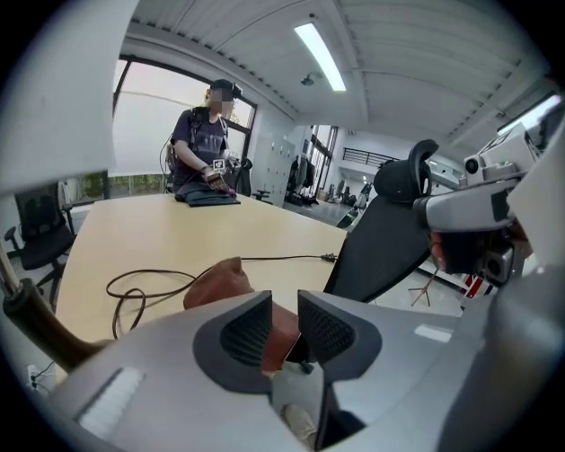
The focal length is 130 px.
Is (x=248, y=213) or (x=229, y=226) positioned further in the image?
(x=248, y=213)

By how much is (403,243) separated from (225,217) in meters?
0.611

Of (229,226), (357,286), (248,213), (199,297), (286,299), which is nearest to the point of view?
(199,297)

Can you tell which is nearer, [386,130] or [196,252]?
[196,252]

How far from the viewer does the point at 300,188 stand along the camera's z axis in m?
4.173

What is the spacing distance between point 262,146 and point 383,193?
272.9 centimetres

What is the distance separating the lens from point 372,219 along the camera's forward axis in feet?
1.478

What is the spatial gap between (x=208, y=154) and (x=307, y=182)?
12.234ft

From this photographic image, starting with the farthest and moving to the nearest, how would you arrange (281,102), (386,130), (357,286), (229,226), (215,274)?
1. (281,102)
2. (386,130)
3. (229,226)
4. (357,286)
5. (215,274)

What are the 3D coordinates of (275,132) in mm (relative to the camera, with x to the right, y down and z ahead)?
(-180, -2280, 2906)

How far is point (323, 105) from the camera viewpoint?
2431 mm

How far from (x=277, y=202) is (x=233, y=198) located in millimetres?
2494

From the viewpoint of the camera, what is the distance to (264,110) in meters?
2.434

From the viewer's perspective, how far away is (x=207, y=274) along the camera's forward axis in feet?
0.552

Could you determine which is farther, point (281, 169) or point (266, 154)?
point (281, 169)

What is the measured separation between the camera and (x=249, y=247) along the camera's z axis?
1.241 feet

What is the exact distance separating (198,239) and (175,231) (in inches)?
3.66

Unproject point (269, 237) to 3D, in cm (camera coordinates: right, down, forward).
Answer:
(-4.6, 4.0, 46.4)

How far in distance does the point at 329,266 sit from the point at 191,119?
114.8 centimetres

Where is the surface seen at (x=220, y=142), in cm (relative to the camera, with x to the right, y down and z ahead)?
(-48.5, -65.0, 90.2)

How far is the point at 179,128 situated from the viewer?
0.642 metres

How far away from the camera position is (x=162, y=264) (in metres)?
0.226

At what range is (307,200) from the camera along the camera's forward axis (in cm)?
460.6
